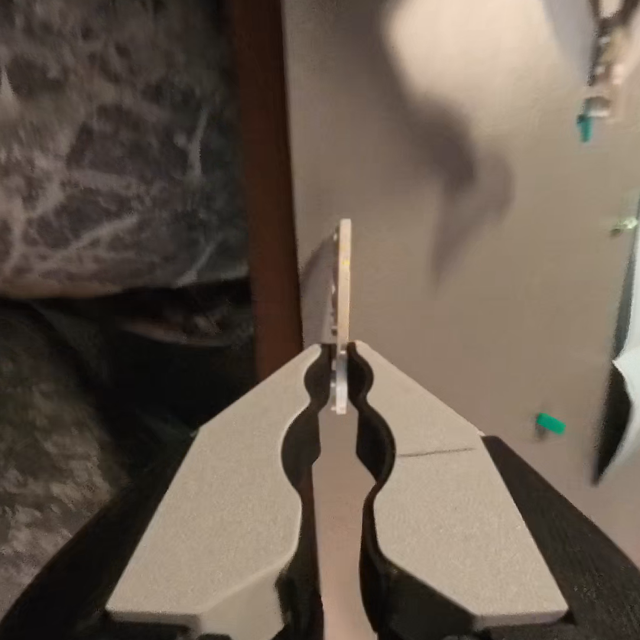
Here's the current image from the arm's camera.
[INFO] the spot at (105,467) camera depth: 10.5 in
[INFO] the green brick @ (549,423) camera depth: 11.7 in
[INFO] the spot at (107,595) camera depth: 2.5 in
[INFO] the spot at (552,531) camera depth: 2.7 in
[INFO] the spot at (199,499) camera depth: 3.1 in
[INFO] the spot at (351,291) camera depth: 7.1 in
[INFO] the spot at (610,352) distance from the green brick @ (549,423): 4.4 in
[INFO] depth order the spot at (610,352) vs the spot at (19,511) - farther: the spot at (610,352)
